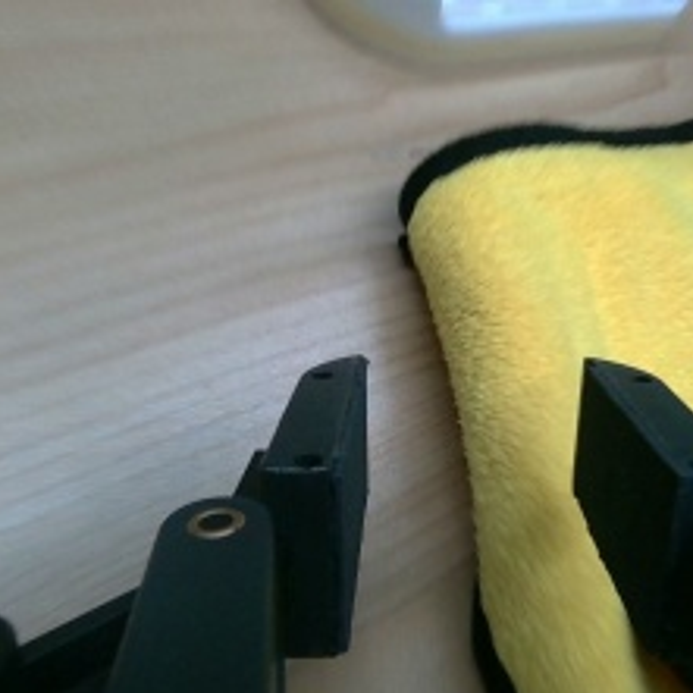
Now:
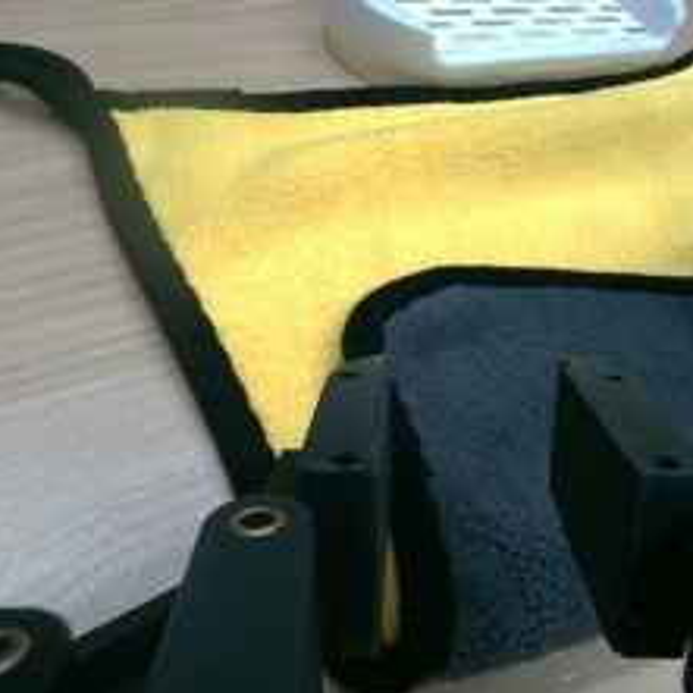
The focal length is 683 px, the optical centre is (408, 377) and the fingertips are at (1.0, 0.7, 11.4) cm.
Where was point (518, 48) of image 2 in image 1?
[526, 11]
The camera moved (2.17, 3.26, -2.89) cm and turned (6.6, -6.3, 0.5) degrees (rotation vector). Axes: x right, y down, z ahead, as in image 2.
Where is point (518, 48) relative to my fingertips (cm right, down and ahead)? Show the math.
In image 1: (526, 11)
Lens distortion: small
With the camera's turn undone = (526, 11) rotated by (-6.6, 6.3, -0.5) degrees = (594, 98)
Disparity in x = 594 − 518 = 76 px
Pixels from centre = 594 − 408 = 186 px
Depth = (focal length × move right − pixels from centre × move ahead) ÷ disparity = (683 × 2.17 − 186 × (-2.89)) ÷ 76 = (1482.11 − (-537.54)) ÷ 76 = 2019.65 ÷ 76 = 26.6 cm
Right of the camera = (x − centre x) × depth ÷ focal length = (518 − 408) × 26.6 ÷ 683 = 4.3 cm
Down from the camera = (y − centre y) × depth ÷ focal length = (48 − 377) × 26.6 ÷ 683 = -12.8 cm
Offset = (right, down, depth) − fingertips = (4.3, -12.8, 26.6) − (1.0, 0.7, 11.4) = (3.3, -13.5, 15.2) cm
Between the fingers? no
